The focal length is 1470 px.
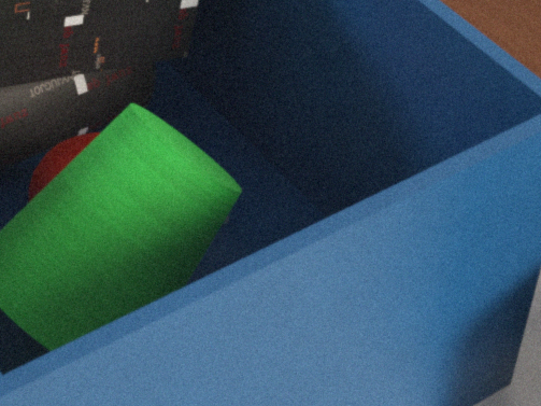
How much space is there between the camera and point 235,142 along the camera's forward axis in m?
0.81

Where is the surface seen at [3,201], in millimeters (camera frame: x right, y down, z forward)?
(-140, -1, 766)

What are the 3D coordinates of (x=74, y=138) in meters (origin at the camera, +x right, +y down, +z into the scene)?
(-0.095, -0.031, 0.710)

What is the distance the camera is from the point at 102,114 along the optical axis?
0.77m

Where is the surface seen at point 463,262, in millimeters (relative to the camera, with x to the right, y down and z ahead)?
(78, 24, 599)

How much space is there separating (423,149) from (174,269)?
5.10 inches

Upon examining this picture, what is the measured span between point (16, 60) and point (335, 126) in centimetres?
15.9

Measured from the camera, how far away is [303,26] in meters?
0.71

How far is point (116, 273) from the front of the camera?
2.013ft

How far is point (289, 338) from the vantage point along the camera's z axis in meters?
0.55

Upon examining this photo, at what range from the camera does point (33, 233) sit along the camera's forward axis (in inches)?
24.46

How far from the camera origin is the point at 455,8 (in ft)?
6.63

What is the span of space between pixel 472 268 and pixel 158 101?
27.8 centimetres

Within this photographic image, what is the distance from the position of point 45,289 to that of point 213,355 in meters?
0.11

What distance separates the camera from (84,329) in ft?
2.01

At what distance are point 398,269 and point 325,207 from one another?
0.20 meters

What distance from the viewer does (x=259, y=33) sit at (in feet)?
2.47
